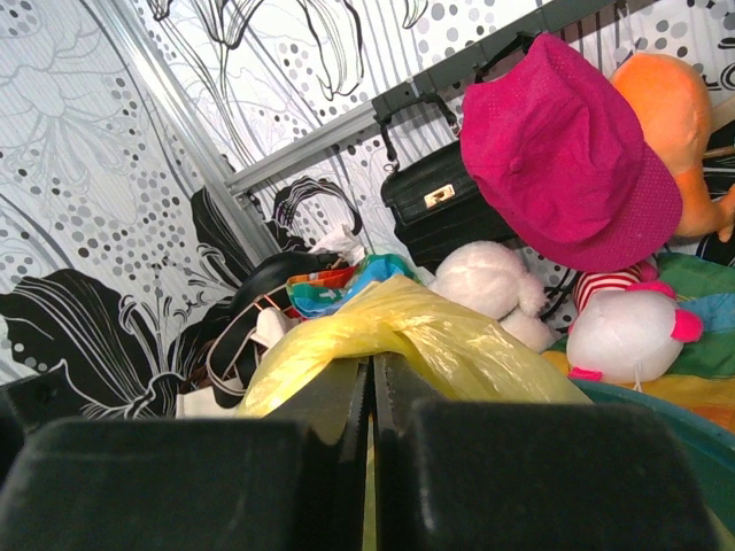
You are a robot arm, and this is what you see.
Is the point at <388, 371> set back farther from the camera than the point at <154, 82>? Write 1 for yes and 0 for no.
0
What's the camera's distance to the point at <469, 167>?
45.7cm.
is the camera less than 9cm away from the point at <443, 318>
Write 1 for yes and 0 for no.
0
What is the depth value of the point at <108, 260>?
68.1cm.
